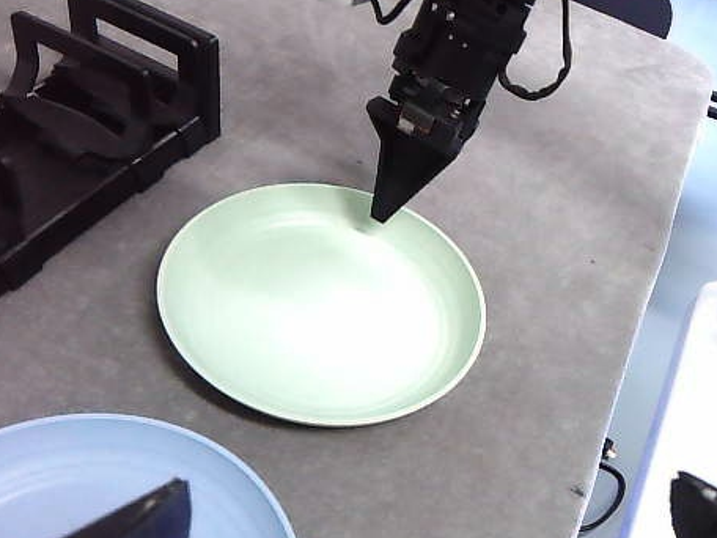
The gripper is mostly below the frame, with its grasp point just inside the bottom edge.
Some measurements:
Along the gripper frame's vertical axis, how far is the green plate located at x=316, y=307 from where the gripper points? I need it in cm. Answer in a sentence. The TCP, moving up or down in the tool frame to center on the green plate located at x=316, y=307, needs to go 6.2 centimetres down.
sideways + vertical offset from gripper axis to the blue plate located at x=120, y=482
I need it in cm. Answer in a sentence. The alignment correction needed for the blue plate located at x=120, y=482 in the tool frame is 15.5 centimetres to the left and 11.2 centimetres down.
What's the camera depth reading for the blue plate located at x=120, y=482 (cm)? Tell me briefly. Roughly 35.4 centimetres.
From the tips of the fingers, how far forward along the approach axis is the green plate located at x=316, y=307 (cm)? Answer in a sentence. It's 33.7 centimetres.
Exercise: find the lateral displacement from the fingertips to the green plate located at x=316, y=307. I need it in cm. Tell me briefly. Looks like 7.5 centimetres to the left.
